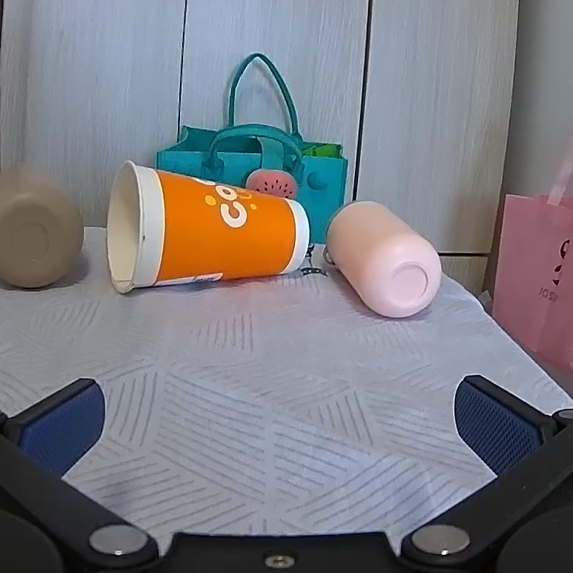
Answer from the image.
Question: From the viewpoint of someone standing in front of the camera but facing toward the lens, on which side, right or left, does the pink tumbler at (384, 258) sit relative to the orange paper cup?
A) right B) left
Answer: B) left

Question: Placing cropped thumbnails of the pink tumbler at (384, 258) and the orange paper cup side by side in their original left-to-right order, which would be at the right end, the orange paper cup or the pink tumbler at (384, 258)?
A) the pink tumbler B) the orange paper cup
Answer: A) the pink tumbler

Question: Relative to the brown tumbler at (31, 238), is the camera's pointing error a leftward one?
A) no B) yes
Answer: A) no

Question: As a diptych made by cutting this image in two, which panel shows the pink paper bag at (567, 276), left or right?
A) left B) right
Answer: B) right

